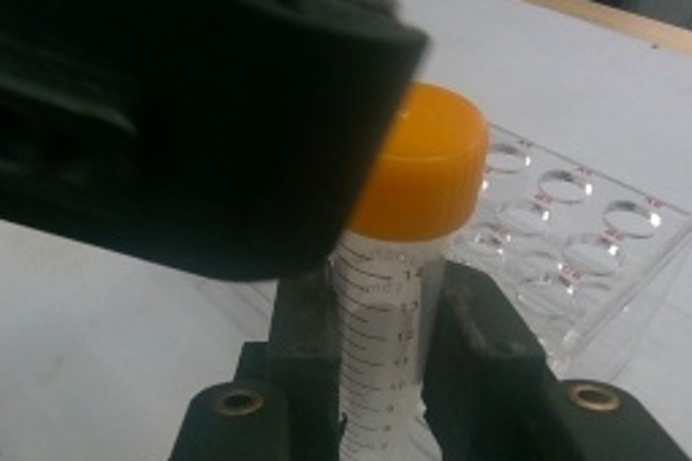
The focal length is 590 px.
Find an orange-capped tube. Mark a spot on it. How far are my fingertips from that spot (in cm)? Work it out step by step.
Where the fingertips would meet: pixel (385, 351), depth ≈ 11.2 cm
Orange-capped tube: pixel (421, 191), depth ≈ 6.2 cm
Forward = object depth - fingertip depth = 6.2 - 11.2 = -5.0 cm
Right of the fingertips ≈ 0.0 cm
Down from the fingertips ≈ -2.0 cm
Total distance = √(forward² + right² + down²) = √((-5.0)² + 0.0² + (-2.0)²) = 5.4 cm
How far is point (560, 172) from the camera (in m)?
0.20
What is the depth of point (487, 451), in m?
0.08
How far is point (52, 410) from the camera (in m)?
0.22
